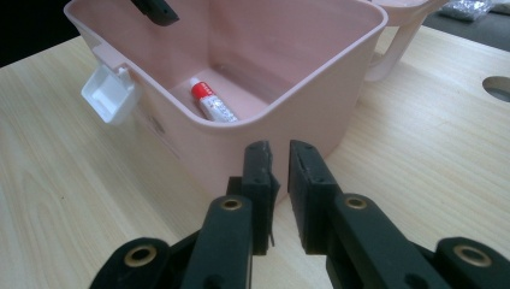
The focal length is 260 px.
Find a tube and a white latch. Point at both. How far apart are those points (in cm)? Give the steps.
Tube: pixel (214, 104), depth ≈ 28.8 cm
White latch: pixel (111, 93), depth ≈ 17.0 cm
Offset across the image ≈ 5.1 cm
Depth offset = 28.8 - 17.0 = 11.8 cm
Total distance = √(offset across the image² + depth offset²) = √(5.1² + 11.8²) = 12.9 cm
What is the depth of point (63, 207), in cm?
24.2
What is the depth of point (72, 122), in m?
0.31
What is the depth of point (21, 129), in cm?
30.7
